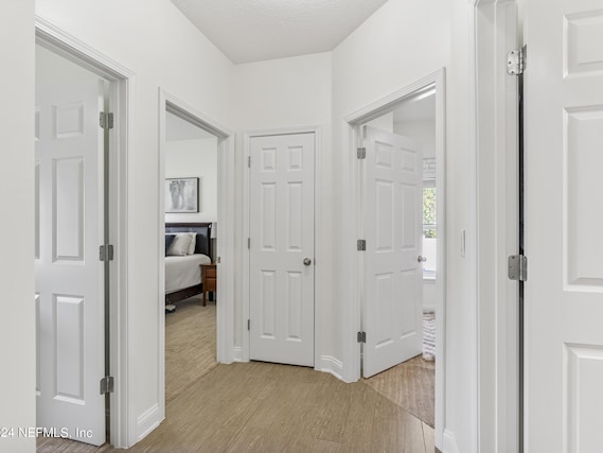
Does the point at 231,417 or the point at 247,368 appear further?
the point at 247,368

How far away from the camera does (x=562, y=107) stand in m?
1.09

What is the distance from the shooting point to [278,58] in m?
2.98

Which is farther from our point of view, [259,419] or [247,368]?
[247,368]

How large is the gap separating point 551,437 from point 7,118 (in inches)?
70.6

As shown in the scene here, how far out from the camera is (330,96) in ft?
9.28

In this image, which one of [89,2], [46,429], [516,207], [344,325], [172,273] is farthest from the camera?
[172,273]

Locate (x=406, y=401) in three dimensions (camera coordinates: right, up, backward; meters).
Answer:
(0.73, -1.21, -2.28)

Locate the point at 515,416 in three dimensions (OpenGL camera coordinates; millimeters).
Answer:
(825, -730, -1253)

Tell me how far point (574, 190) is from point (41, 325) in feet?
8.73

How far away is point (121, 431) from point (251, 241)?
1633 millimetres

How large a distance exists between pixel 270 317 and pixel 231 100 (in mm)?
1994

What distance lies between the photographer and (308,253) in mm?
2902

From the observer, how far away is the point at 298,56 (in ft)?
9.61

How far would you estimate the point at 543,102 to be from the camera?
1.12 meters

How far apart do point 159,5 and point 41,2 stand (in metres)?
0.87

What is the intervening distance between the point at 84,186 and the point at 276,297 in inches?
66.6

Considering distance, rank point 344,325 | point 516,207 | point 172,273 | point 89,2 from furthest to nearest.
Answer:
point 172,273 → point 344,325 → point 89,2 → point 516,207

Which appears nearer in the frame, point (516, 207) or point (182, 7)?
point (516, 207)

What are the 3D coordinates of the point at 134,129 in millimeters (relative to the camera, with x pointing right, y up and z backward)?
(-945, 546, -1931)

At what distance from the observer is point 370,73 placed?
93.5 inches

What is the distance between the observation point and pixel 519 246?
4.18 feet

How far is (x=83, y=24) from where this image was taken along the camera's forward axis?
1.62 metres
